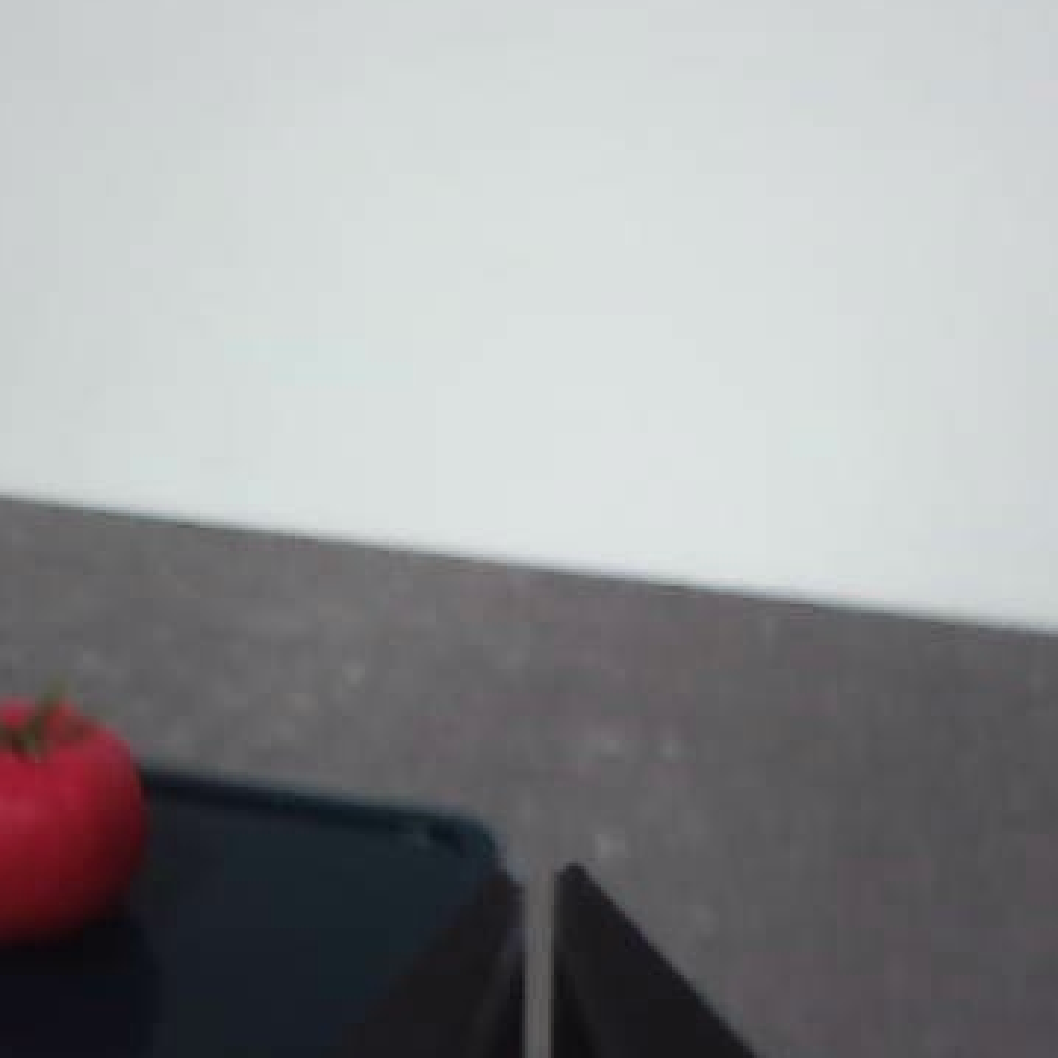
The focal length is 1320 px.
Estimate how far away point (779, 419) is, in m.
0.710
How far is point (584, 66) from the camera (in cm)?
66.2
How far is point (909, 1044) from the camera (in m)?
0.419
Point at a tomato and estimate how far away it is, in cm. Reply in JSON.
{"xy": [13, 811], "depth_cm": 39.5}
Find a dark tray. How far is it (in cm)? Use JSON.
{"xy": [281, 906], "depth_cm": 45.7}
